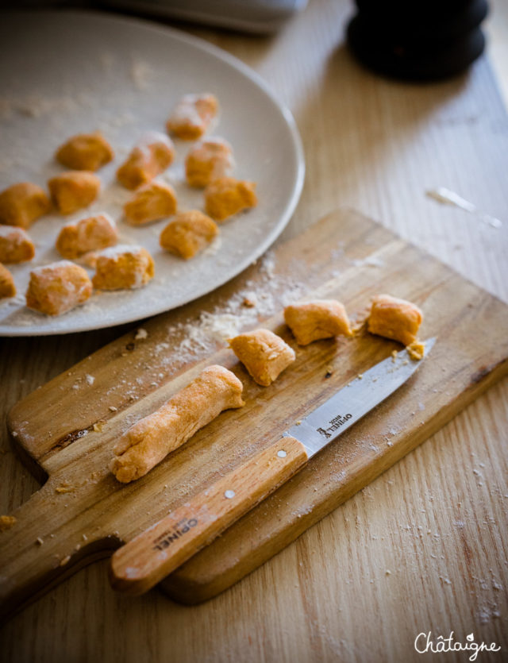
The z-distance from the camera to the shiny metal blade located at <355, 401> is 44.0 cm.
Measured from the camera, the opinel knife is 40.1 cm away.
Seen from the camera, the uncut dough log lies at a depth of 42.0 cm.
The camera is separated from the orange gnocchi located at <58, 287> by 46.7 cm.
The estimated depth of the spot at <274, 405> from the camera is 44.6 cm.
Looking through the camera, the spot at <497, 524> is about 43.2 cm away.
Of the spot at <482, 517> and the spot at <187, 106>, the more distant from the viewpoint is the spot at <187, 106>.
